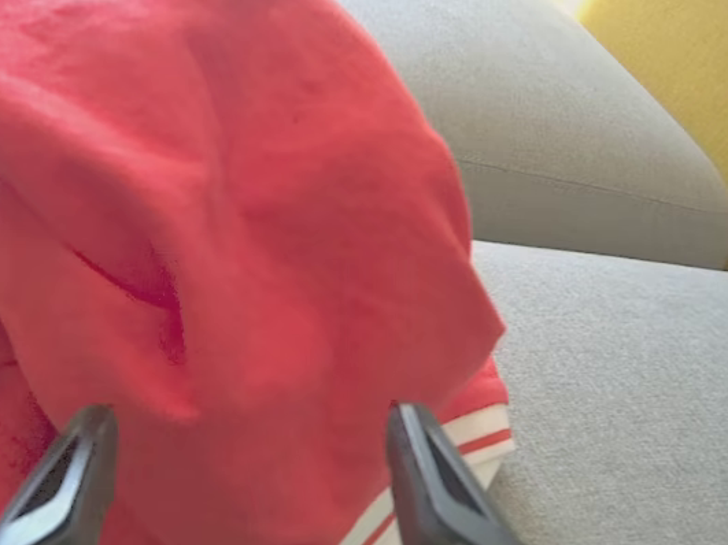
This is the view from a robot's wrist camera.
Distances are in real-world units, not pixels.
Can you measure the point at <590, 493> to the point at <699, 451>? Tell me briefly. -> Approximately 8.9 centimetres.
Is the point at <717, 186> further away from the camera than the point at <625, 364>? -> Yep
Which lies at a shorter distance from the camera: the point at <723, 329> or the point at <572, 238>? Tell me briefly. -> The point at <723, 329> is closer.
